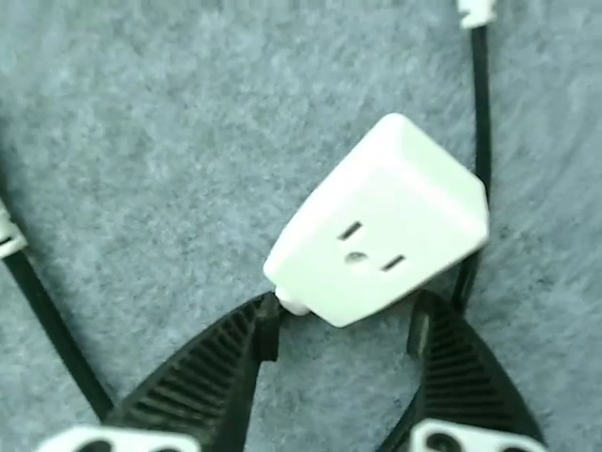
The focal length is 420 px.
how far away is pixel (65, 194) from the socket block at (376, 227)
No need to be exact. 0.10 m.
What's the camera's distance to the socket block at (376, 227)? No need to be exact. 0.10 m.
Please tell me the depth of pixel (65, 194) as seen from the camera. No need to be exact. 0.13 m.
